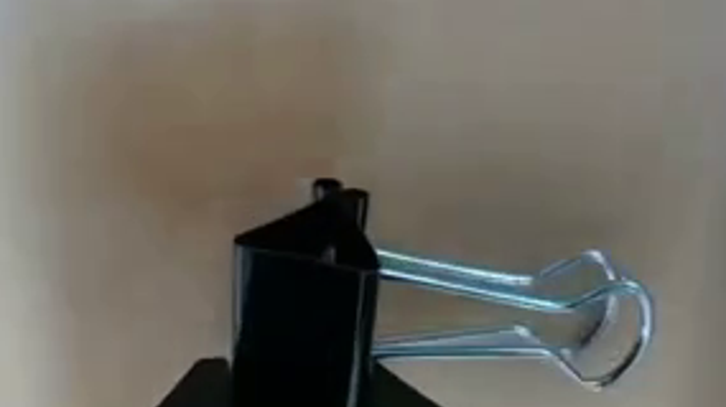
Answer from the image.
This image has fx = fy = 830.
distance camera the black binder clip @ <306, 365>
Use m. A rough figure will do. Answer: The camera is 0.09 metres from the black binder clip @ <306, 365>.
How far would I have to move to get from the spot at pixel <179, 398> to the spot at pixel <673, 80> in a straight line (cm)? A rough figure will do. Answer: Estimated: 7 centimetres.
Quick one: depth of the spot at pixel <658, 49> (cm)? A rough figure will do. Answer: I'd say 10 centimetres.
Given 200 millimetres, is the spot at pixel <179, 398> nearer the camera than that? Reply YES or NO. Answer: YES.
